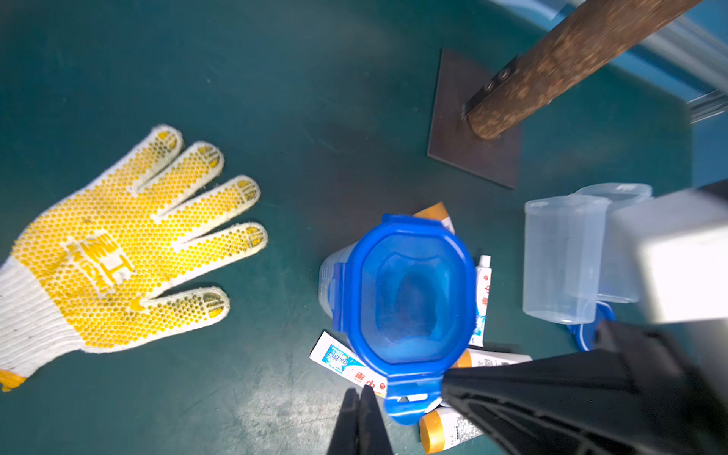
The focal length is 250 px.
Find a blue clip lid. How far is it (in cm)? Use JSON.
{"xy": [405, 278], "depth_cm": 14.3}
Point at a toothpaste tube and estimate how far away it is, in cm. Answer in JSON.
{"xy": [332, 354], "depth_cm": 26.4}
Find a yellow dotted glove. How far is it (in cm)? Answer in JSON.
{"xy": [120, 242], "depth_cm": 21.6}
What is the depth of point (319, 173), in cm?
27.3
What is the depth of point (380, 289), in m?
0.138
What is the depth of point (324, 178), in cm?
27.5
